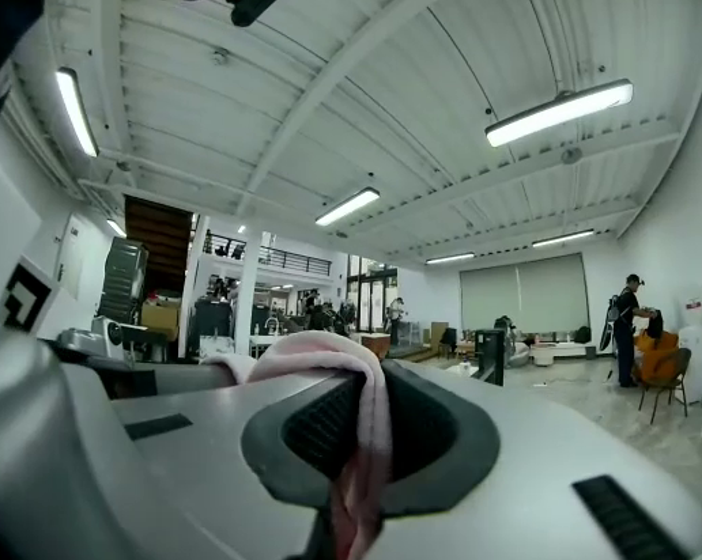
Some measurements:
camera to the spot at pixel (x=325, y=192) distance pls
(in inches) Approx. 109 in.
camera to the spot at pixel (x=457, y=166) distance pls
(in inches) Approx. 75 in.
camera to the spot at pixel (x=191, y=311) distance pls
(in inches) Approx. 130 in.
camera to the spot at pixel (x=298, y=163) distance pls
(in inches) Approx. 86 in.
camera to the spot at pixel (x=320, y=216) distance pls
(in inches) Approx. 112 in.
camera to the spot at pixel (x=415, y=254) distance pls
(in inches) Approx. 184 in.
